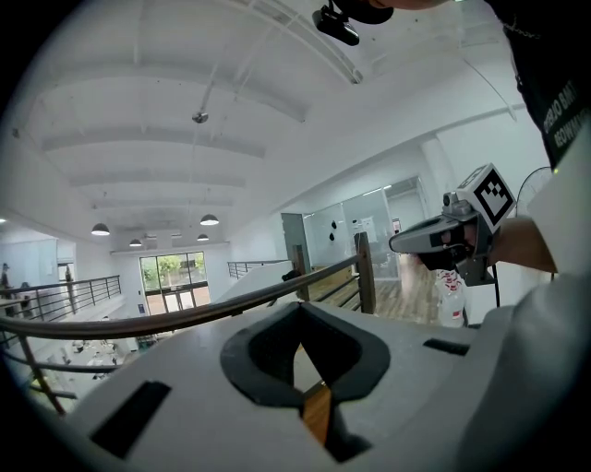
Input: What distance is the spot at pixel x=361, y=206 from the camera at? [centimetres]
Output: Roughly 379.1 centimetres
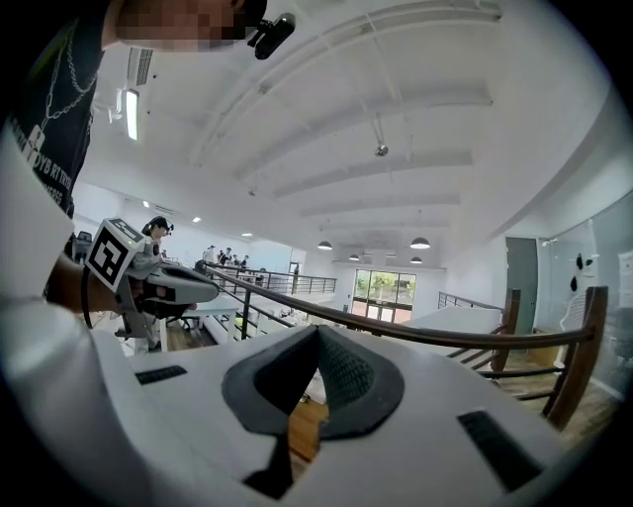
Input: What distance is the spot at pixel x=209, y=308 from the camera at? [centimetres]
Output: Roughly 125.9 centimetres
